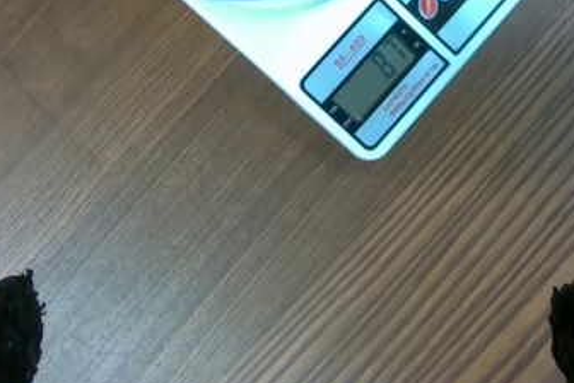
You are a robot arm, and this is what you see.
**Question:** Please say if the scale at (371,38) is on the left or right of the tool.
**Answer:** right

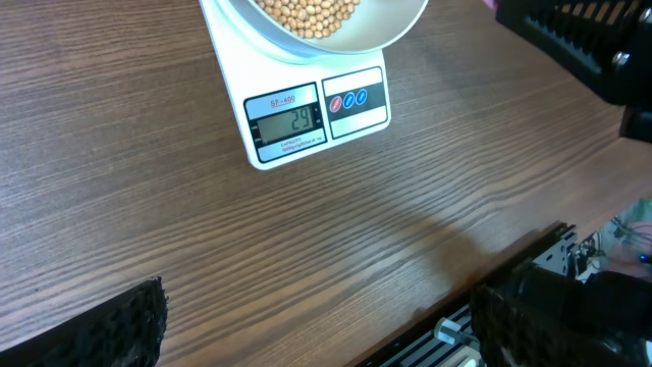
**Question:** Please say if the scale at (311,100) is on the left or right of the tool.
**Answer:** left

